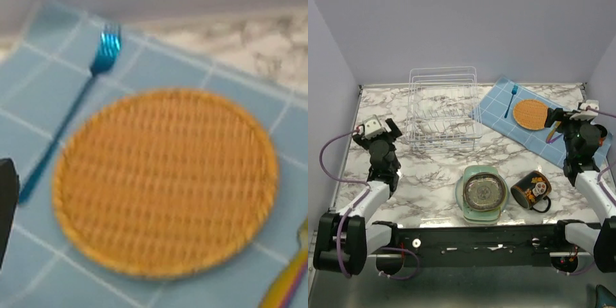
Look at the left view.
> how wide would u say the orange woven mat located at (x=162, y=182) is
(in cm) A rough figure will do.
18 centimetres.
> Can you estimate how far the orange woven mat located at (x=162, y=182) is from the blue fork located at (x=67, y=114), in cm? A rough figure will do.
13 centimetres.
> What distance separates the orange woven mat located at (x=162, y=182) from the camera, in cm? A rough figure will do.
43 centimetres.
> Depth of the blue fork located at (x=67, y=114) from the viewer, in cm? A rough figure will do.
50 centimetres.
